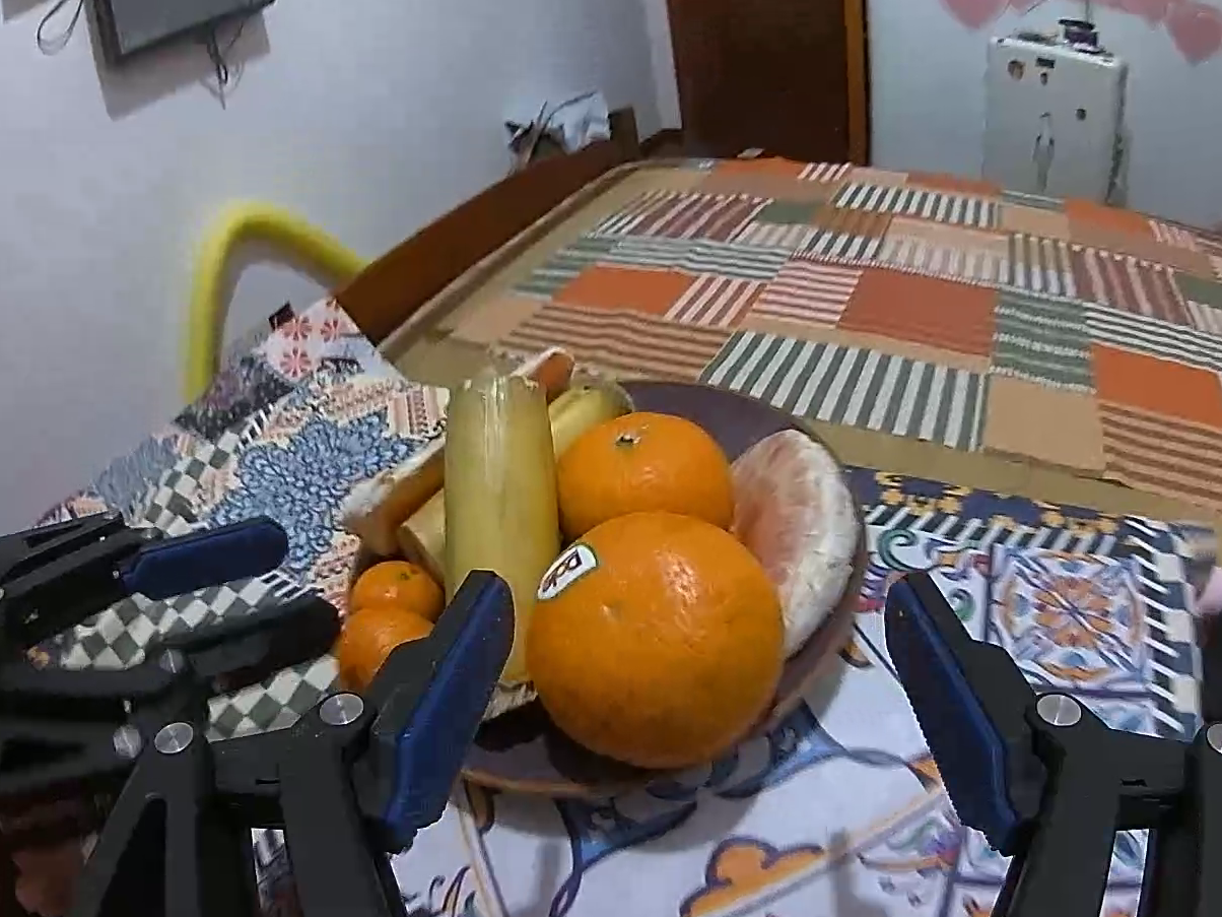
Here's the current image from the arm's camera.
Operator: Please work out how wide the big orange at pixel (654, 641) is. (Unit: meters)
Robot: 0.061 m.
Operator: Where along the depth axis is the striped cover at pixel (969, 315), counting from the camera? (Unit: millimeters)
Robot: 698 mm.
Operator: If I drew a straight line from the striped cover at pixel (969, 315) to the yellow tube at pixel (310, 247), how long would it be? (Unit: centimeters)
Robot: 134.2 cm.
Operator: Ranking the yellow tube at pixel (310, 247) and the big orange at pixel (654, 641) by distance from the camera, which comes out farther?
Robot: The yellow tube.
